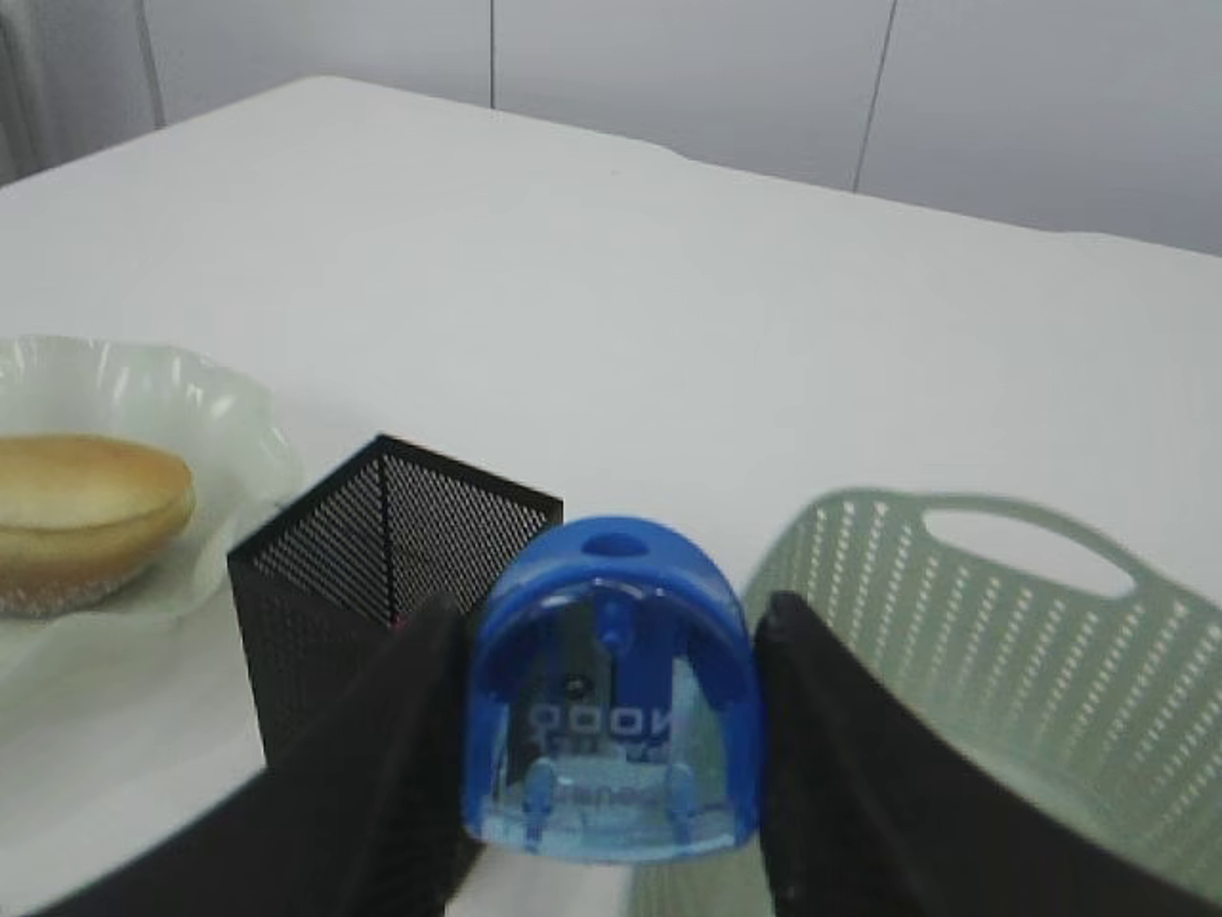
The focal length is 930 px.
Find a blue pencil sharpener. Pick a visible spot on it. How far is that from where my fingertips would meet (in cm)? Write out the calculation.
Where the fingertips would meet: pixel (606, 618), depth ≈ 12.1 cm
Blue pencil sharpener: pixel (611, 690), depth ≈ 10.9 cm
Forward = object depth − fingertip depth = 10.9 − 12.1 = -1.2 cm
Right of the fingertips ≈ 0.1 cm
Down from the fingertips ≈ 0.6 cm
Distance = √(forward² + right² + down²) = √((-1.2)² + 0.1² + 0.6²) = 1.3 cm
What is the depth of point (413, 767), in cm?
8.2
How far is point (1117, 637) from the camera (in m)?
0.340
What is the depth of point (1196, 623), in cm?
32.0
